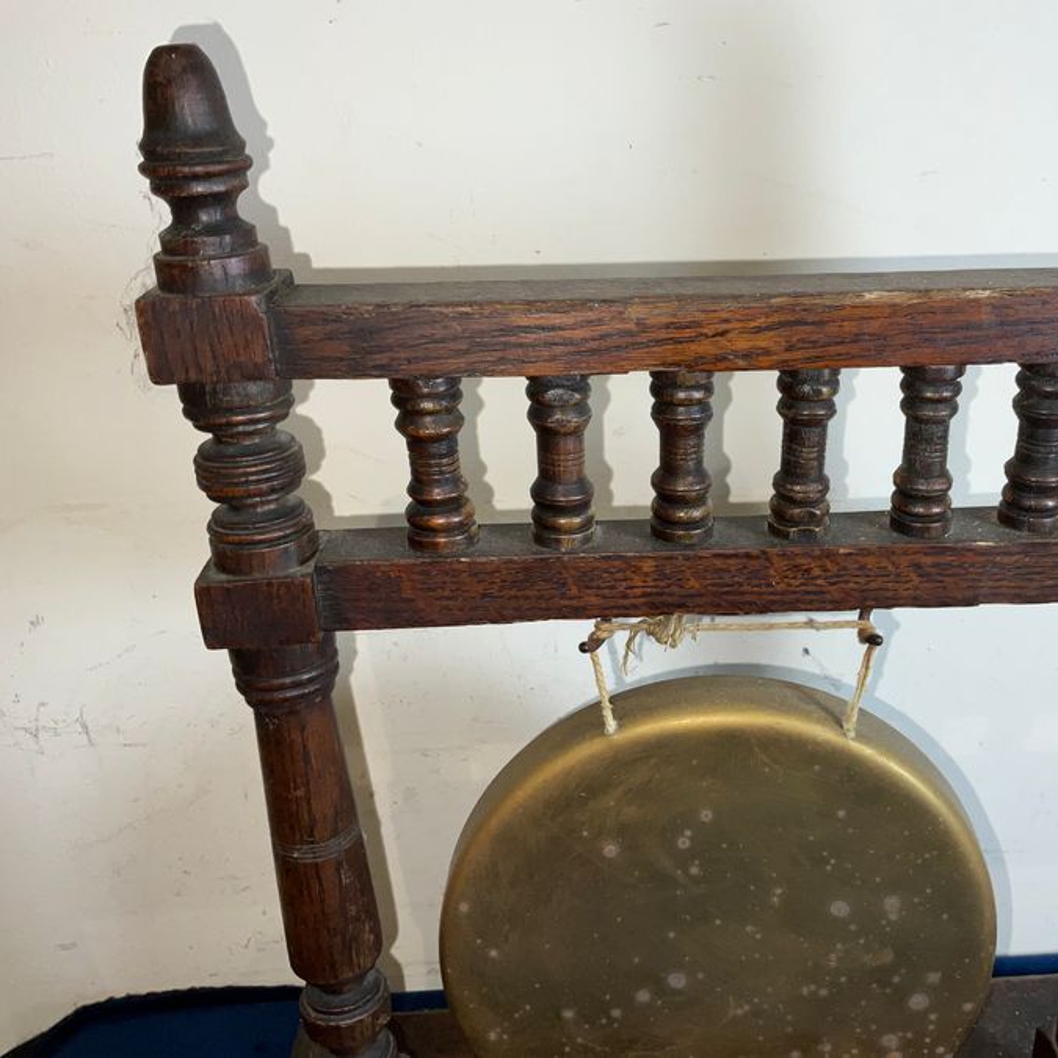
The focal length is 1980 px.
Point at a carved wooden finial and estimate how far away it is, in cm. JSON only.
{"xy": [198, 179], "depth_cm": 69.5}
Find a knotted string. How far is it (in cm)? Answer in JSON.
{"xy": [693, 626], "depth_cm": 82.1}
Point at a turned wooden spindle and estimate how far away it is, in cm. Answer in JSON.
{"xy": [434, 464], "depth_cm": 76.0}
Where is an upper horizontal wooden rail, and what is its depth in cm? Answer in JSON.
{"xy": [721, 328], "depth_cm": 73.4}
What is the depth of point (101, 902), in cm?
100.0
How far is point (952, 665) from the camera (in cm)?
98.1
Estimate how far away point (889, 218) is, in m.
0.87
